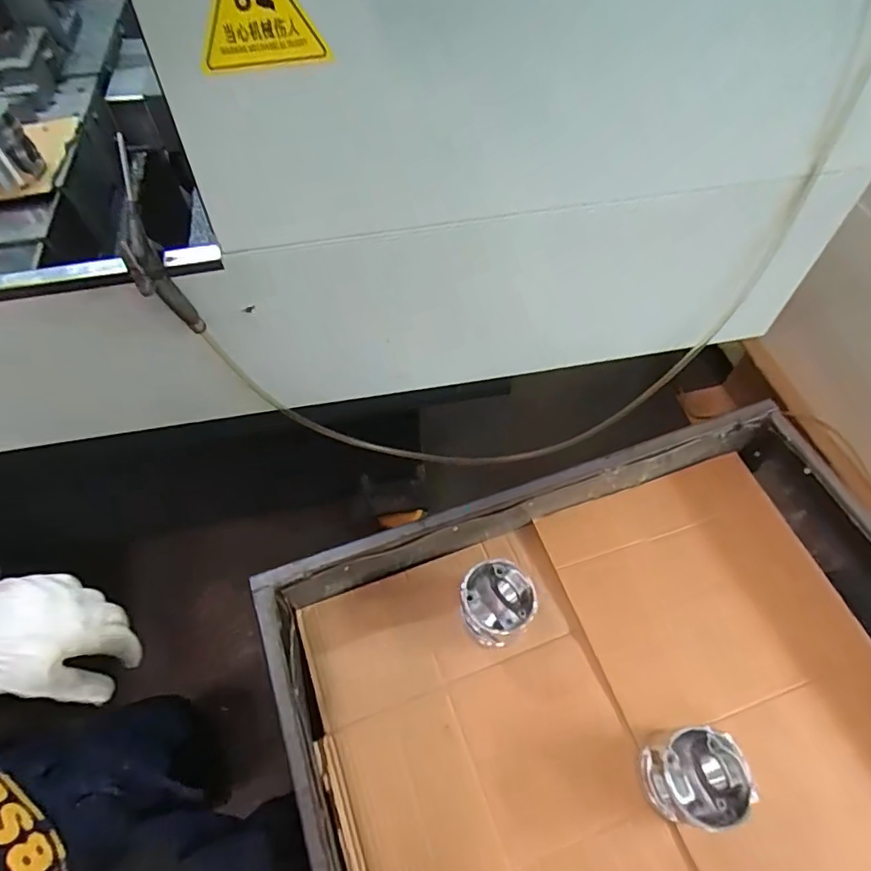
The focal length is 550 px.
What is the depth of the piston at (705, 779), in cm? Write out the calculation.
Endpoints: (640, 779), (753, 779)
Real size ~ 12.7 cm
Size in pixels = 753 - 640 = 113 px
Depth = focal length * real size / size in pixels = 550 * 12.7 / 113 = 61.8 cm
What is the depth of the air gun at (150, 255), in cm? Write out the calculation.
Endpoints: (116, 135), (203, 333)
Real size ~ 23.0 cm
Size in pixels = sqrt((203 - 116)**2 + (333 - 135)**2) = 216 px
Depth = focal length * real size / size in pixels = 550 * 23.0 / 216 = 58.6 cm
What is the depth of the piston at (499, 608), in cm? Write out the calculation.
Endpoints: (498, 558), (498, 647)
Real size ~ 11.6 cm
Size in pixels = 647 - 558 = 89 px
Depth = focal length * real size / size in pixels = 550 * 11.6 / 89 = 71.7 cm
